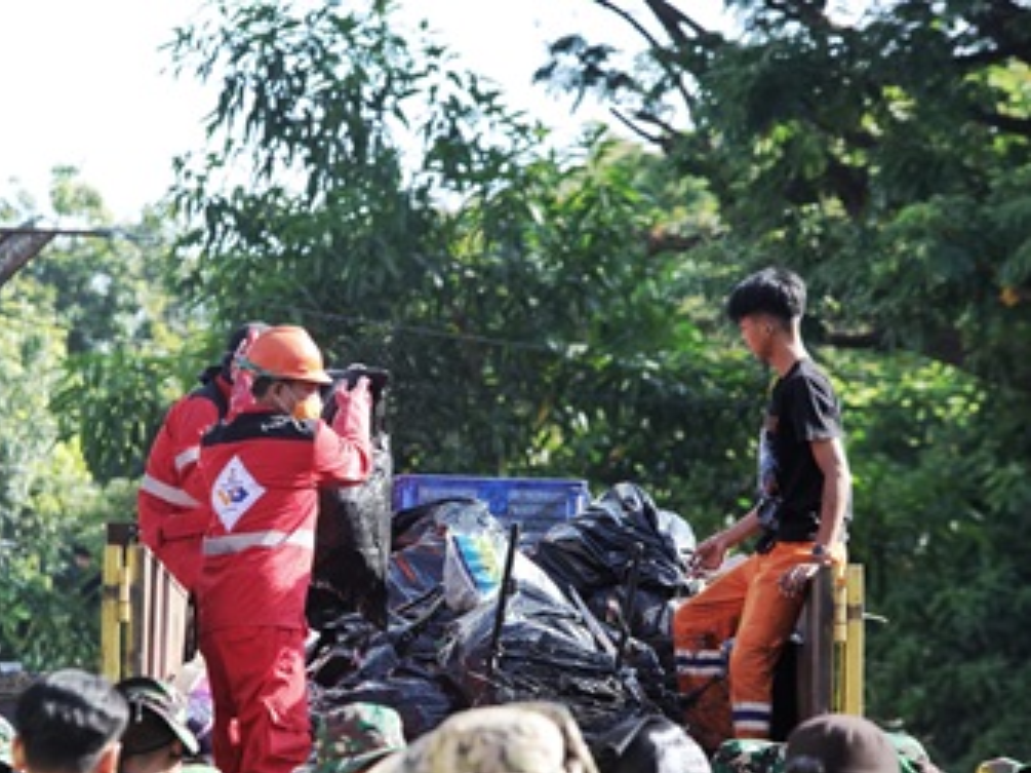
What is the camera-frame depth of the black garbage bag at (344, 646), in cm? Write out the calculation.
Edges: (312, 632), (392, 633)
Real span across the line of sight ≈ 30.9 cm
Span in pixels = √((392 − 312)² + (633 − 632)²) = 80 px
Focal length ≈ 4310 px
Distance = focal length × real span ÷ span in pixels = 4310 × 30.9 ÷ 80 = 1664.7 cm
